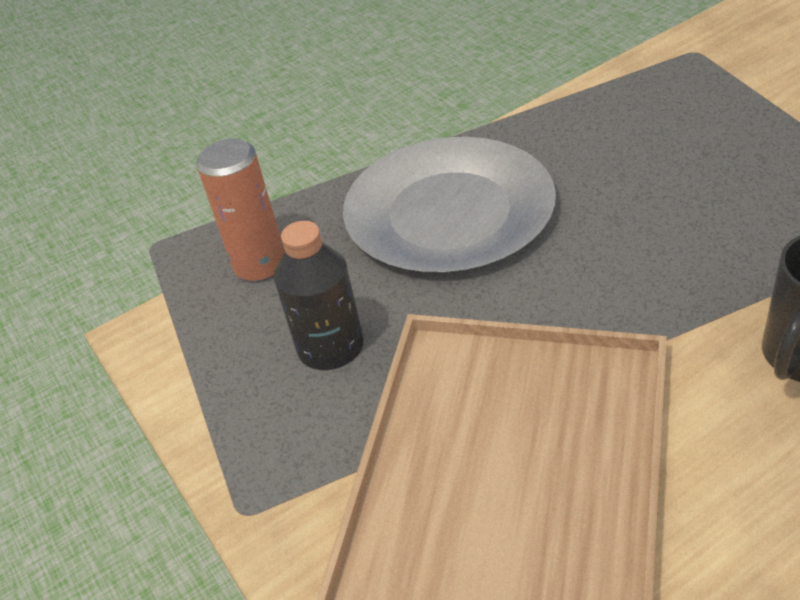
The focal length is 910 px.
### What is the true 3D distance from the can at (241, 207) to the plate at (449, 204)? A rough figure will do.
about 0.22m

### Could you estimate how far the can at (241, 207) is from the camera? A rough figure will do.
about 0.81m

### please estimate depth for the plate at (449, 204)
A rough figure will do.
about 0.92m

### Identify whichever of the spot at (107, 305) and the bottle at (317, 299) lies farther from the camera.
the spot at (107, 305)

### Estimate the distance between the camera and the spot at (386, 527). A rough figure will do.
about 0.66m

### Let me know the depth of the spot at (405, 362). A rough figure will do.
about 0.77m

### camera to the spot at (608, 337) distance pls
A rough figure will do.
about 0.75m

